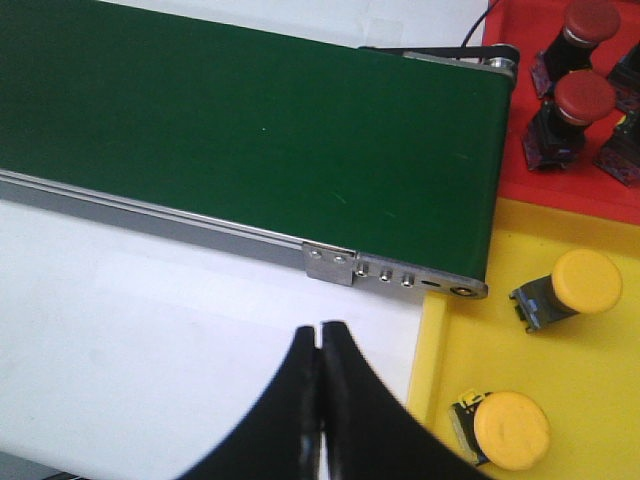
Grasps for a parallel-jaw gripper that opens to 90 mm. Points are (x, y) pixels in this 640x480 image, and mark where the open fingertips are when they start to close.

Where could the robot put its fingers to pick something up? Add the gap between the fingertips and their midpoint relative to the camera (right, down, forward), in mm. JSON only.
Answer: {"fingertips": [[525, 120], [608, 120]], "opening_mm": 57, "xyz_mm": [176, -76, 350]}

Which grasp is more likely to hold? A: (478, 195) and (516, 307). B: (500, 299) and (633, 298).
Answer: B

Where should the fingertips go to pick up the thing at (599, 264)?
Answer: [[534, 253], [597, 337]]

